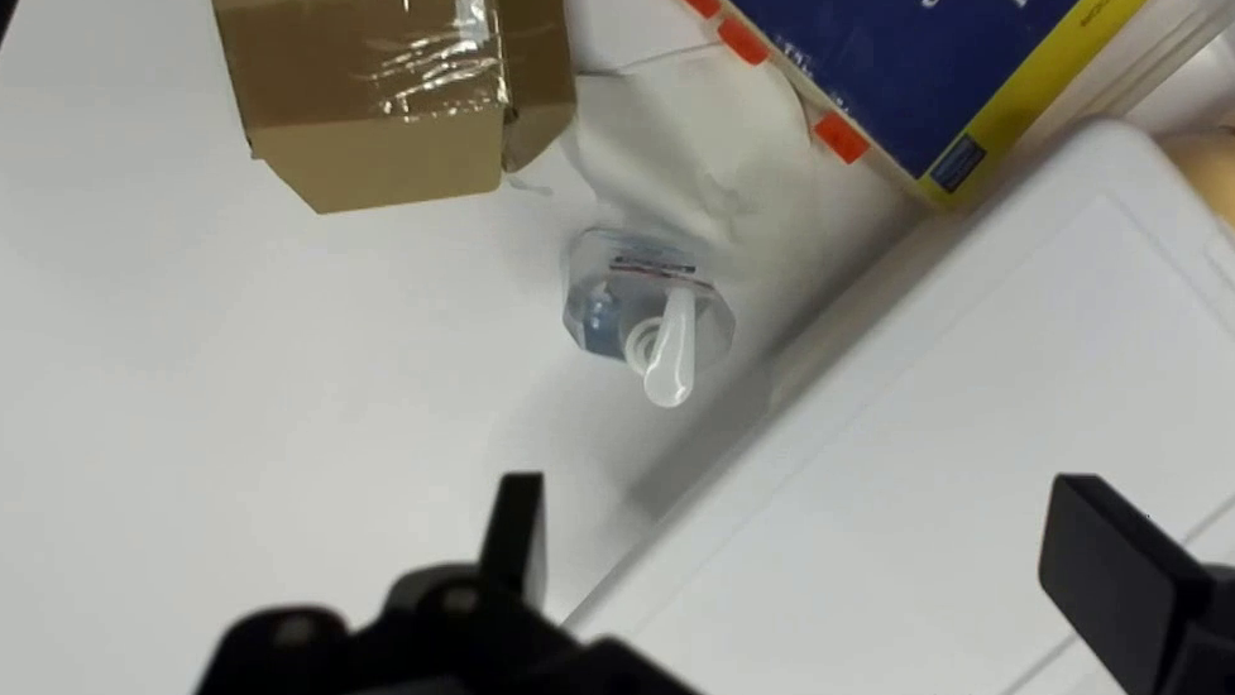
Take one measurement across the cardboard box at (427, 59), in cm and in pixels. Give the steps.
Physical size ≈ 14.4 cm
Opposite edges: (233, 82), (567, 43)
Size in the image = sqrt((567 - 233)^2 + (82 - 43)^2) = 336 px
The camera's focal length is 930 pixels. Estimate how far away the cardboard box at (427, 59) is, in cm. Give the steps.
Distance from the camera = focal length * physical size / size in the image = 930 * 14.4 / 336 = 39.9 cm
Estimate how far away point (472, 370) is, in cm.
50.5
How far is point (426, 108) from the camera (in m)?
0.400
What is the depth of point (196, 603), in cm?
54.1
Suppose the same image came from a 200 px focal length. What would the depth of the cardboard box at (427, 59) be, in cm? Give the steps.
Distance from the camera = focal length * physical size / size in the image = 200 * 14.4 / 336 = 8.6 cm
